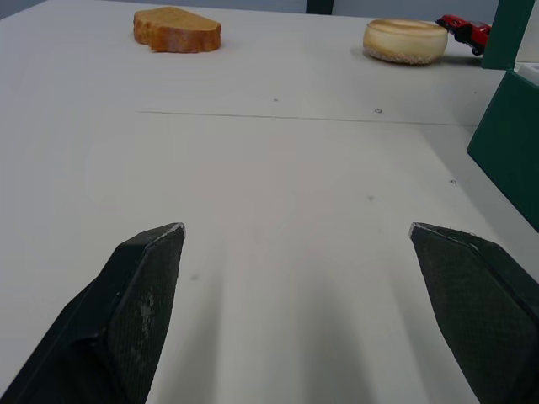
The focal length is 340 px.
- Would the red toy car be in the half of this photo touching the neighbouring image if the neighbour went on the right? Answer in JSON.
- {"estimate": "yes"}
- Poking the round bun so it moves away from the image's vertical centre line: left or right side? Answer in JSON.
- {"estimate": "left"}
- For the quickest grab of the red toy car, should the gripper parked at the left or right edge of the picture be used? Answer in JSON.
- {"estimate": "right"}
